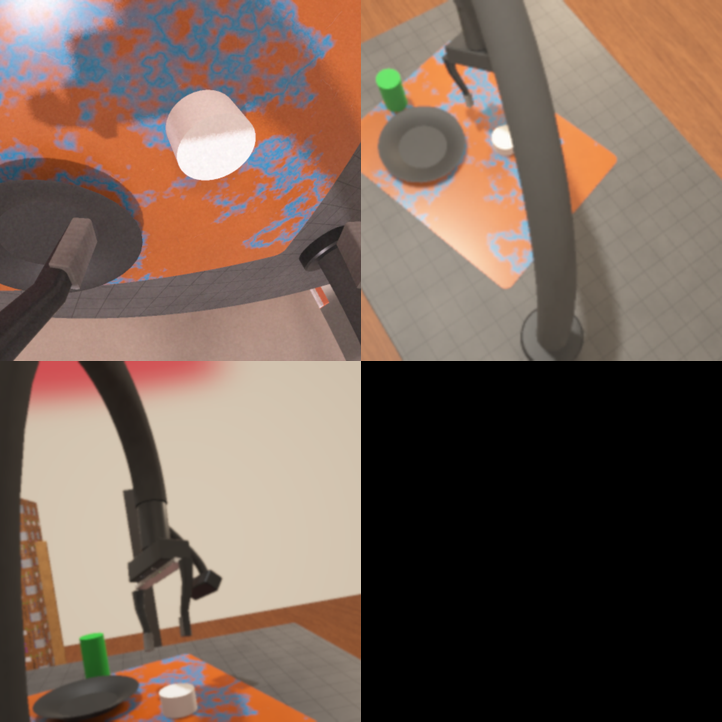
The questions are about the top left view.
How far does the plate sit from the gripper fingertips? roughly 140 mm
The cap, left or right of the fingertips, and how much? Just about 4 mm to the left.
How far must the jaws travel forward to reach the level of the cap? About 52 mm, forward only.
